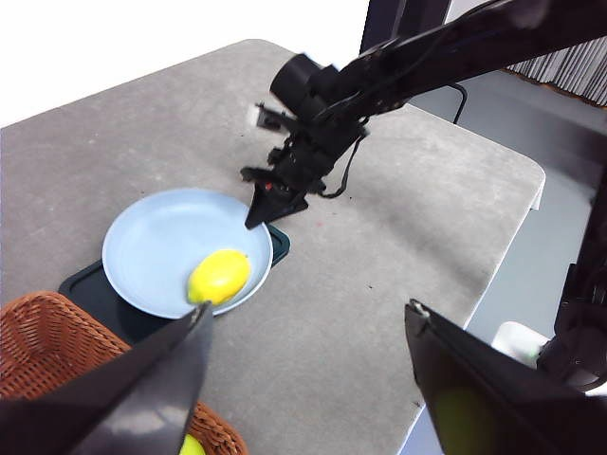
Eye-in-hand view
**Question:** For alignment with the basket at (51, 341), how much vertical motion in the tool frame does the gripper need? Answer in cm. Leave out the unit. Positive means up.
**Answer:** -20.4

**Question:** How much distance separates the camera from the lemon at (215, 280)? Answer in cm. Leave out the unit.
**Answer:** 50.4

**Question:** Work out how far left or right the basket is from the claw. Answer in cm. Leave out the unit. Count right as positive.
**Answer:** -27.7

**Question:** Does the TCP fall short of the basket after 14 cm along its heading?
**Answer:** yes

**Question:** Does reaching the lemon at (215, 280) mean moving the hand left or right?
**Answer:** left

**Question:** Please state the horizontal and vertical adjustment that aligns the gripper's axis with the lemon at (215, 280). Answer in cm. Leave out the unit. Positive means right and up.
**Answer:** -11.1, -16.2

